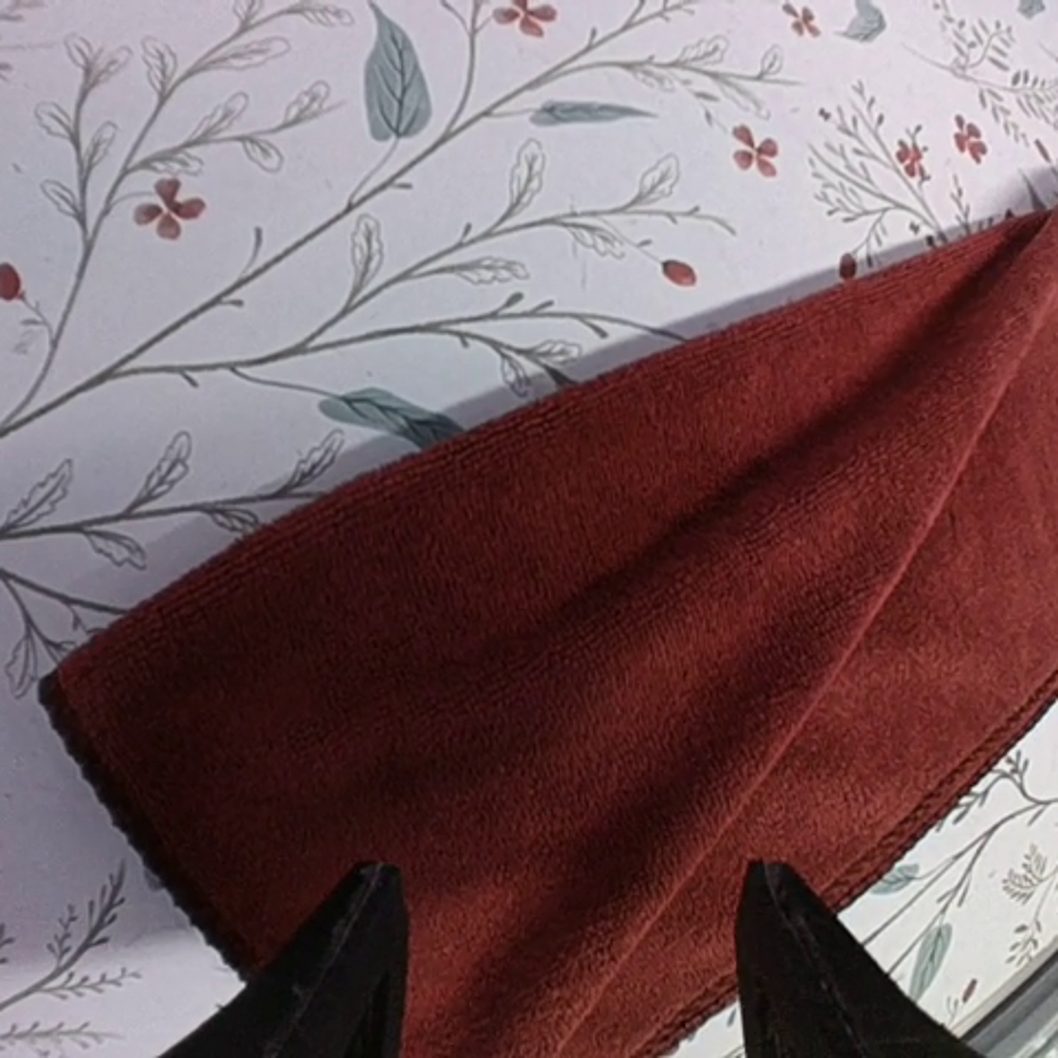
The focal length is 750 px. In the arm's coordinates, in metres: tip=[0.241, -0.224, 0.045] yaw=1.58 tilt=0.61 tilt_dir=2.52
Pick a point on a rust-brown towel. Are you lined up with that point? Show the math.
Rust-brown towel: at (721, 607)
Spot straight below the gripper: (488, 806)
Offset right in the picture: about 0.047 m
Offset up in the picture: about 0.036 m
Picture right, in the arm's axes = (cos(yaw), sin(yaw)) = (cos(1.58), sin(1.58)) = (-0.009, 1.000)
Picture up, in the arm's axes = (-sin(yaw), cos(yaw)) = (-1.000, -0.009)
Move = offset right * picture right + offset up * picture up = 0.047 * (-0.009, 1.000) + 0.036 * (-1.000, -0.009) = (-0.036, 0.047) m
Target = tip + move = (0.241, -0.224) + (-0.036, 0.047) = (0.205, -0.177) m
Length of the move = sqrt((-0.036)^2 + 0.047^2) = 0.059 m
Lined up (within 0.02 m)? 0.059 >= 0.02, so no
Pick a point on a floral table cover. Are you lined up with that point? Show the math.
Floral table cover: at (212, 254)
Spot straight below the gripper: (488, 806)
Offset right in the picture: about -0.052 m
Offset up in the picture: about 0.098 m
Picture right, in the arm's axes = (cos(yaw), sin(yaw)) = (cos(1.58), sin(1.58)) = (-0.009, 1.000)
Picture up, in the arm's axes = (-sin(yaw), cos(yaw)) = (-1.000, -0.009)
Move = offset right * picture right + offset up * picture up = -0.052 * (-0.009, 1.000) + 0.098 * (-1.000, -0.009) = (-0.098, -0.053) m
Target = tip + move = (0.241, -0.224) + (-0.098, -0.053) = (0.143, -0.277) m
Length of the move = sqrt((-0.098)^2 + (-0.053)^2) = 0.111 m
Lined up (within 0.02 m)? 0.111 >= 0.02, so no
